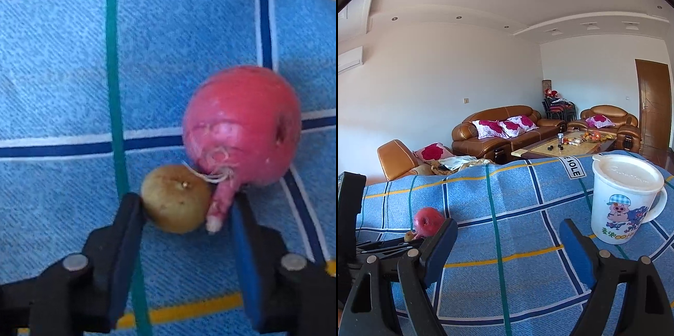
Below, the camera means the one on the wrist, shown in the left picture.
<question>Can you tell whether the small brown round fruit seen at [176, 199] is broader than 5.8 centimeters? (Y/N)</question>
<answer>N.</answer>
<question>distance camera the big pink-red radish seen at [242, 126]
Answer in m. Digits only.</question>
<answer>0.114</answer>
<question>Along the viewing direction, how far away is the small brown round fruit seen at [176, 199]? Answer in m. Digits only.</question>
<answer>0.107</answer>
